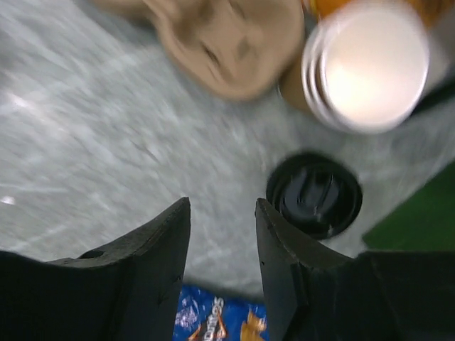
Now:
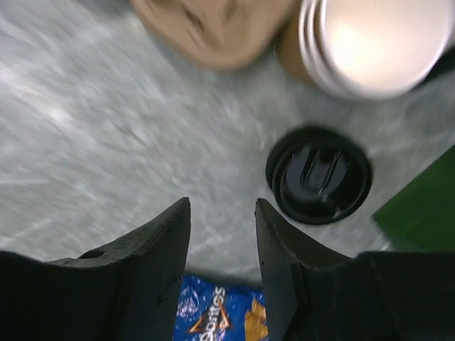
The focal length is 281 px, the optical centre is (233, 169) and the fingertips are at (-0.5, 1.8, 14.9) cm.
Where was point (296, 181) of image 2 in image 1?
[293, 201]
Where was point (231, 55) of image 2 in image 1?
[243, 89]
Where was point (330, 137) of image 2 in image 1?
[325, 162]
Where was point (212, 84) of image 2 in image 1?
[222, 110]
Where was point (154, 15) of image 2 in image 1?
[180, 50]
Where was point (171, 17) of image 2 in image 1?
[192, 53]
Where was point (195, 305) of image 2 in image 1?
[194, 313]
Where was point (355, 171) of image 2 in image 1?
[347, 194]
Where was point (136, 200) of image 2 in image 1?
[145, 212]
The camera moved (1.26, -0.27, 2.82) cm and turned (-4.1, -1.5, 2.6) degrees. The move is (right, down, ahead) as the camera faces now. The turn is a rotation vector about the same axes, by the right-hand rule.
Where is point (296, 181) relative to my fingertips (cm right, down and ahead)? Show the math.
In image 1: (293, 201)
Lens distortion: small
With the camera's turn undone = (293, 201) rotated by (4.1, 1.5, -2.6) degrees = (301, 178)
Disparity in x = 301 - 296 = 5 px, too small to triangulate
Depth ≈ 27.0 cm
Right of the camera = (x - centre x) × depth / focal length = (296 - 233) × 27.0 / 281 = 6.1 cm
Down from the camera = (y - centre y) × depth / focal length = (181 - 169) × 27.0 / 281 = 1.2 cm
Offset = (right, down, depth) - fingertips = (6.1, 1.2, 27.0) - (-0.5, 1.8, 14.9) = (6.6, -0.6, 12.1) cm
Between the fingers? no
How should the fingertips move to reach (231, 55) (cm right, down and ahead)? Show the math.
In image 1: (243, 89)
Lens distortion: small
With the camera's turn undone = (243, 89) rotated by (4.1, 1.5, -2.6) degrees = (247, 66)
Disparity in x = 247 - 231 = 16 px
Pixels from centre = 247 - 233 = 14 px
Depth = (focal length × move right - pixels from centre × move ahead) / disparity = (281 × 1.26 - 14 × 2.82) / 16 = (354.06 - 39.48) / 16 = 314.58 / 16 = 19.7 cm
Right of the camera = (x - centre x) × depth / focal length = (231 - 233) × 19.7 / 281 = -0.1 cm
Down from the camera = (y - centre y) × depth / focal length = (55 - 169) × 19.7 / 281 = -8.0 cm
Offset = (right, down, depth) - fingertips = (-0.1, -8.0, 19.7) - (-0.5, 1.8, 14.9) = (0.4, -9.8, 4.8) cm
Between the fingers? no
